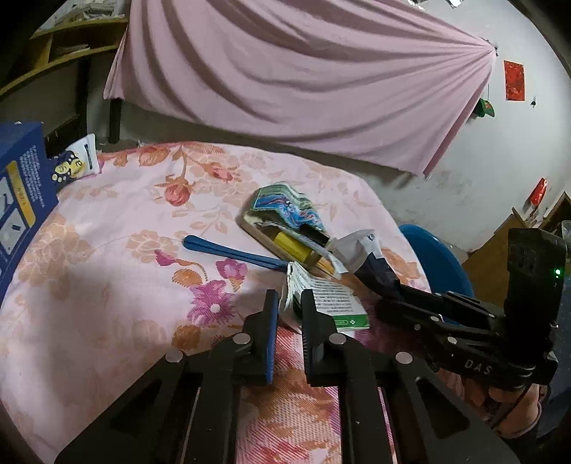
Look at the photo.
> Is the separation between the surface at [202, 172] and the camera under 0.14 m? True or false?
False.
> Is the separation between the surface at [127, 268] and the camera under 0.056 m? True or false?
False.
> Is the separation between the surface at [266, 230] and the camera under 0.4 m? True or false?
True.
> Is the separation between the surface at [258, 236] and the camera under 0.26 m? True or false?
True.
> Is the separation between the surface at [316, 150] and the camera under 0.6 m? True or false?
False.
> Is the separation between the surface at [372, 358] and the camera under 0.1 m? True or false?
True.
